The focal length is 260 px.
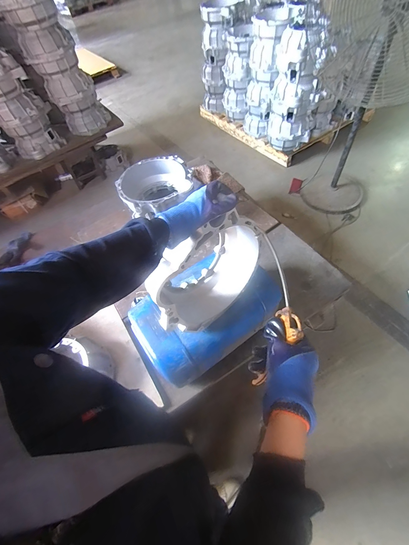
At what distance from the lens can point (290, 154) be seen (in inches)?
84.04

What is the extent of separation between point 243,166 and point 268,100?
0.51 m

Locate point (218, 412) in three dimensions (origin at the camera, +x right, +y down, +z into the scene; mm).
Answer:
(65, 650, 1189)

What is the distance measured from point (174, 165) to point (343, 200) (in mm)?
1300

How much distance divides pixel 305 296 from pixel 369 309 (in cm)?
66.7

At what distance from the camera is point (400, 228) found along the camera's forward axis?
66.67 inches

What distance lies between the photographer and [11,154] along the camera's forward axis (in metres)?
2.04

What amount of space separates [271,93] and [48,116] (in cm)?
172.8

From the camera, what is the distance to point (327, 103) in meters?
2.01

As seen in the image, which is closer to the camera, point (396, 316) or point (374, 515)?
point (374, 515)

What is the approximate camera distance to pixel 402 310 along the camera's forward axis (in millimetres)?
1430

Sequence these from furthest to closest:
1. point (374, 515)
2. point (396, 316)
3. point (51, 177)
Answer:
point (51, 177) → point (396, 316) → point (374, 515)

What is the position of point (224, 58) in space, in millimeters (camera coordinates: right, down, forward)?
(171, -1815, 2169)

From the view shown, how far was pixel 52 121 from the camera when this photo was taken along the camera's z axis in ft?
6.80

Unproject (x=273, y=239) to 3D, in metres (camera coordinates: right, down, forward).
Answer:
(0.326, -0.154, 1.201)

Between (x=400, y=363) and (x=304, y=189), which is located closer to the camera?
(x=400, y=363)

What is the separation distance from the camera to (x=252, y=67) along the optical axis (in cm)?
191.2

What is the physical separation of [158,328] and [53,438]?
58.6 cm

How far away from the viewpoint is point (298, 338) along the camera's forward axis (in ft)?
1.18

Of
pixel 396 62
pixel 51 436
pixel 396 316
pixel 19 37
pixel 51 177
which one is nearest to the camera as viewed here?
pixel 51 436

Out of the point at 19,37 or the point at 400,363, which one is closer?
the point at 400,363

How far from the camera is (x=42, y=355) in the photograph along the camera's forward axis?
22.3 cm

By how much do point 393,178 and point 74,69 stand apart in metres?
2.55
